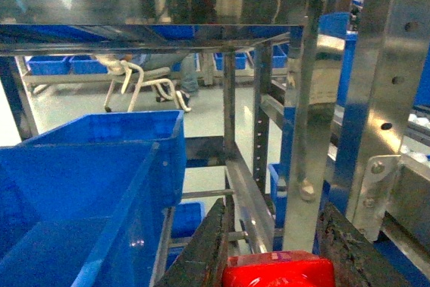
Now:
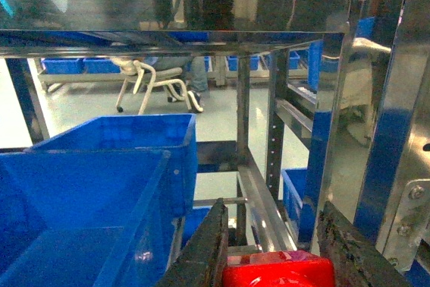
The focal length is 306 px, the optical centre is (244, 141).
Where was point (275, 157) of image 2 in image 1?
[261, 151]
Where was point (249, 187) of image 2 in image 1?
[236, 180]
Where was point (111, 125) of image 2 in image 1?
[100, 123]
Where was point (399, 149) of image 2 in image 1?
[360, 129]
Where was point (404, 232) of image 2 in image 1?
[369, 204]
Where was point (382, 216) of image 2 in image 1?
[349, 191]
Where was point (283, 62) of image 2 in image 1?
[267, 58]
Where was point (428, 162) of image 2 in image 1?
[386, 140]
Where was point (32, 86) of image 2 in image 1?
[20, 86]
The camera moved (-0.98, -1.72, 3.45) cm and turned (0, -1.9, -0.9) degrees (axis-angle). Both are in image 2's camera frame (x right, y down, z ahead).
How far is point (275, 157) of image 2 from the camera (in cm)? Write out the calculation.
Same point in image 1: (261, 151)
Lens distortion: small
Without the rotation = (261, 151) rotated by (0, 1.9, 0.9) degrees = (271, 151)
Parallax in y = 151 - 157 = -6 px, too small to triangulate
Estimated depth ≈ 103.7 cm
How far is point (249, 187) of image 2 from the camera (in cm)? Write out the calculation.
Same point in image 1: (236, 180)
Lens distortion: small
Without the rotation = (236, 180) rotated by (0, 1.9, 0.9) degrees = (246, 180)
Parallax in y = 180 - 187 = -7 px, too small to triangulate
Estimated depth ≈ 83.8 cm
